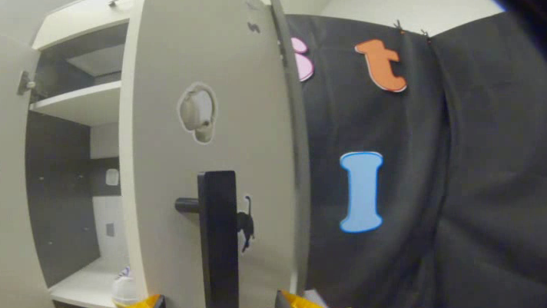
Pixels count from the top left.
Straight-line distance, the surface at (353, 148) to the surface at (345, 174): 10.7 cm.
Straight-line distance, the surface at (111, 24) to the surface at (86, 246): 61.3 cm.
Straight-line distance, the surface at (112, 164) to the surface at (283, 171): 51.6 cm.
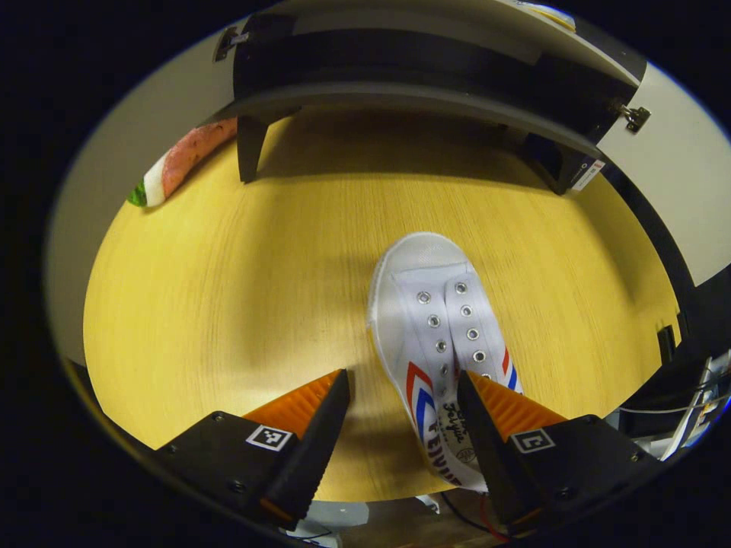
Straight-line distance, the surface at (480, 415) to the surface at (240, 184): 30.2 cm.
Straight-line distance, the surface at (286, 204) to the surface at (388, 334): 16.2 cm.
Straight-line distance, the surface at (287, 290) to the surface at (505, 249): 18.9 cm.
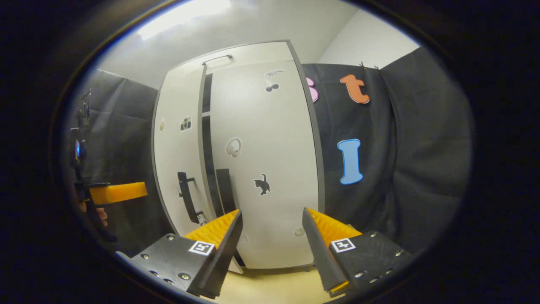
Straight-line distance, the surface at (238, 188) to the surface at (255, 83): 31.8 cm.
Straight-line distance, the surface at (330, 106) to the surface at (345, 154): 35.8 cm.
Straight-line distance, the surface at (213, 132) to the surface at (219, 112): 6.4 cm.
